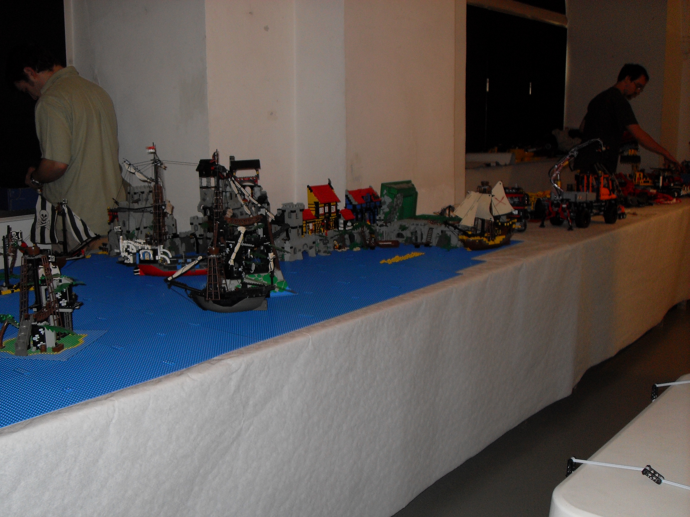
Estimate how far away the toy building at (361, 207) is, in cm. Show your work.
Edge pixels: (370, 186), (370, 224)
True size ≈ 16.8 cm
Apparent size = 224 - 186 = 38 px
Focal length ≈ 740 px
Depth = focal length × true size / apparent size = 740 × 16.8 / 38 = 327.2 cm
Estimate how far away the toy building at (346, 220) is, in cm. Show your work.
Edge pixels: (346, 208), (346, 230)
True size ≈ 9.1 cm
Apparent size = 230 - 208 = 22 px
Depth = focal length × true size / apparent size = 740 × 9.1 / 22 = 306.1 cm
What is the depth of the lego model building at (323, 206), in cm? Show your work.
Edge pixels: (321, 184), (321, 232)
True size ≈ 19.7 cm
Apparent size = 232 - 184 = 48 px
Depth = focal length × true size / apparent size = 740 × 19.7 / 48 = 303.7 cm
